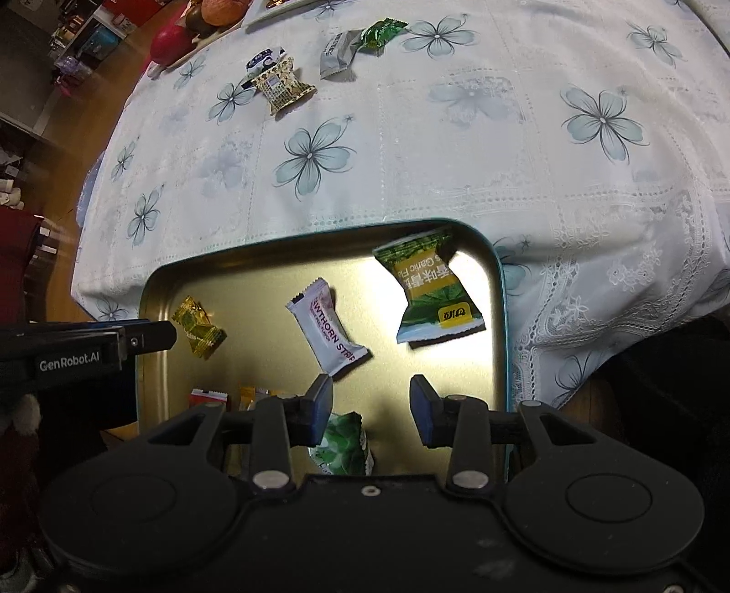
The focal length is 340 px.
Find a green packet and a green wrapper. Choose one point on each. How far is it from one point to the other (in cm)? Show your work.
Green packet: pixel (439, 309), depth ~ 19.9 cm
Green wrapper: pixel (376, 35), depth ~ 26.9 cm
Difference in the image plane ~ 27.5 cm
Depth difference = 26.9 - 19.9 = 7.0 cm
Distance = sqrt(difference in the image plane**2 + depth difference**2) = sqrt(27.5**2 + 7.0**2) = 28.4 cm
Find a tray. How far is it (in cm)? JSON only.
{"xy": [244, 287], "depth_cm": 26.9}
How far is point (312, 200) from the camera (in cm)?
26.5
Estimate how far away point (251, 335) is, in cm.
25.9
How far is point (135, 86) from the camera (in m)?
0.484
